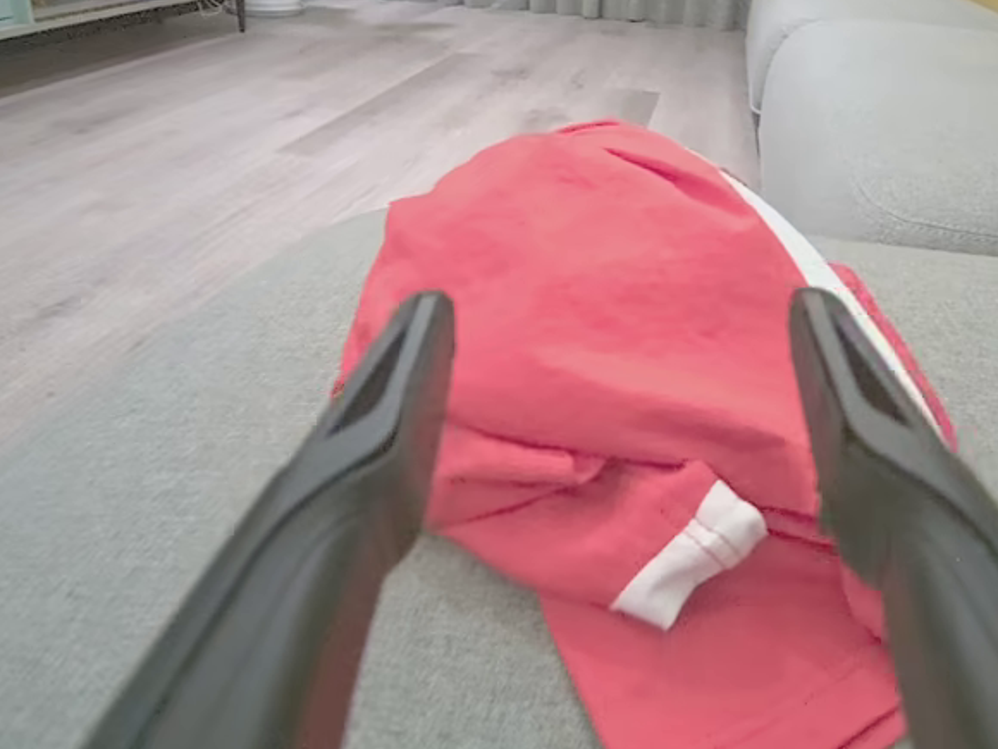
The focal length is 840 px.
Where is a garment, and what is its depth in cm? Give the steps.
Position in the image: (622, 338)
Edge pixels: (470, 159), (890, 746)
Size in the image = sqrt((890 - 470)^2 + (746 - 159)^2) = 722 px
Real size ≈ 22.2 cm
Distance from the camera = focal length * real size / size in the image = 840 * 22.2 / 722 = 25.8 cm
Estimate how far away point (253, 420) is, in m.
0.310
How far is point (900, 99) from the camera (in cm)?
93.7
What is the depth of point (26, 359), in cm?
98.5
